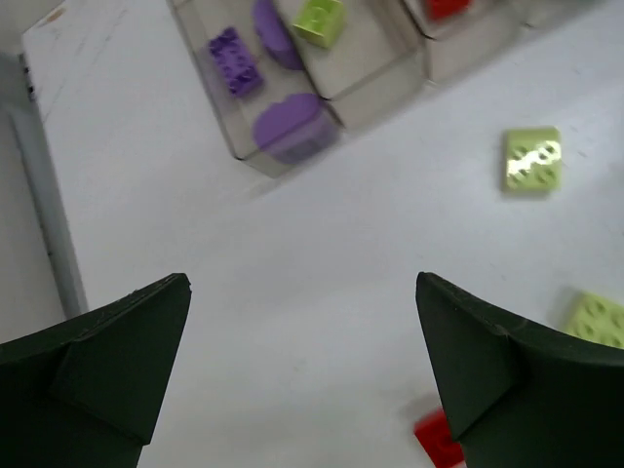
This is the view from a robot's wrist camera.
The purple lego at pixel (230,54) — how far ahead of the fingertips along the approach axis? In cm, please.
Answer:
approx. 26.2 cm
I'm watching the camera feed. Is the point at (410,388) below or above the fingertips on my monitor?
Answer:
below
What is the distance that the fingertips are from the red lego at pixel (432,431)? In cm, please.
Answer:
approx. 18.1 cm
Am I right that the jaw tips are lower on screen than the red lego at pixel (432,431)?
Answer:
no
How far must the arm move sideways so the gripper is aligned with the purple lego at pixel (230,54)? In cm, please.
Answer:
6.9 cm to the left
